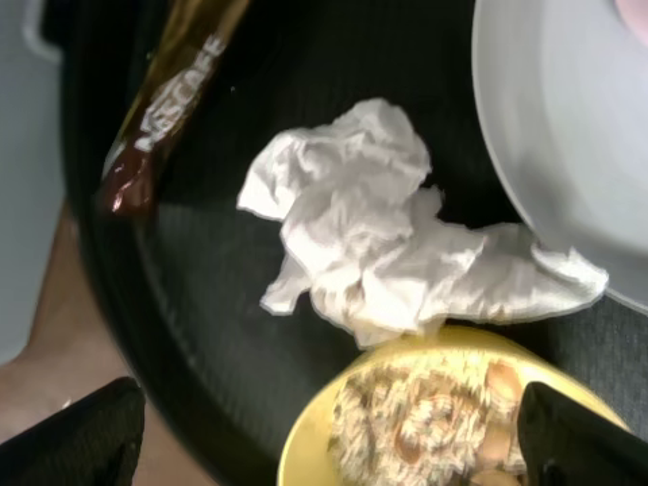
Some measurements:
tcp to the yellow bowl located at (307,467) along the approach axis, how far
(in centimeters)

roughly 5.3 centimeters

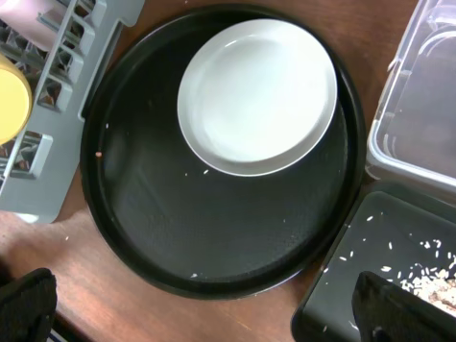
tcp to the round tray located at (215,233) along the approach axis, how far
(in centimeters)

roughly 24.6 centimeters

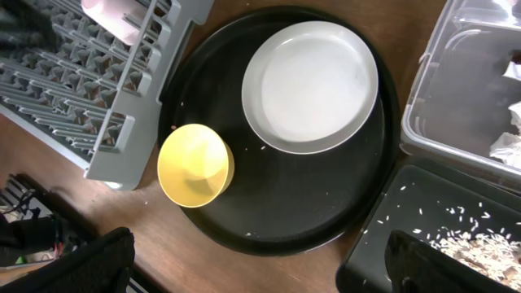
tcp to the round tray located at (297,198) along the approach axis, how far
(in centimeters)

roughly 23.6 centimeters

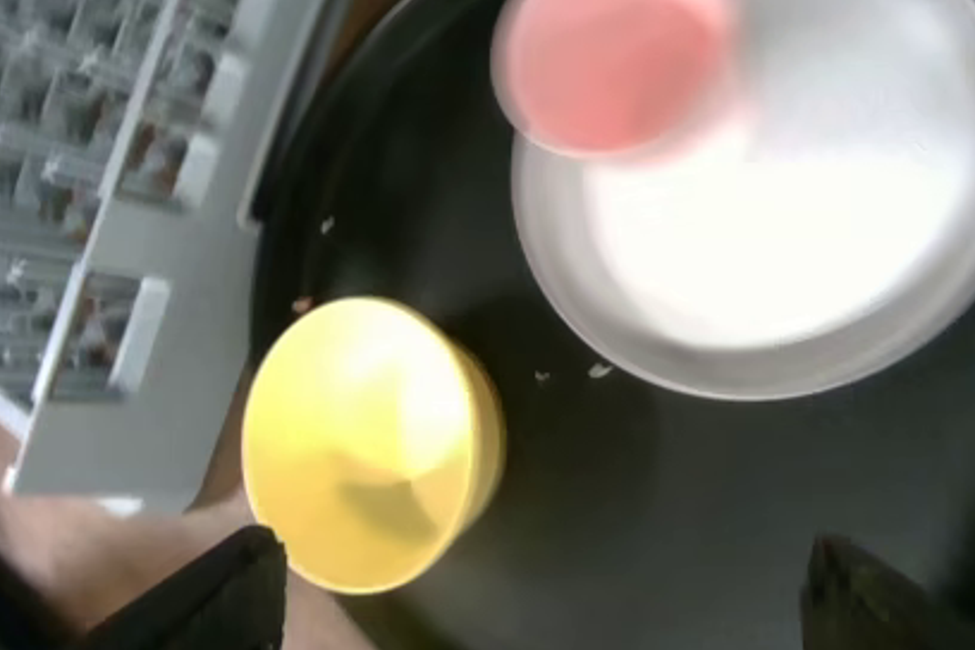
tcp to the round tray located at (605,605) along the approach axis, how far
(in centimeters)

roughly 16.2 centimeters

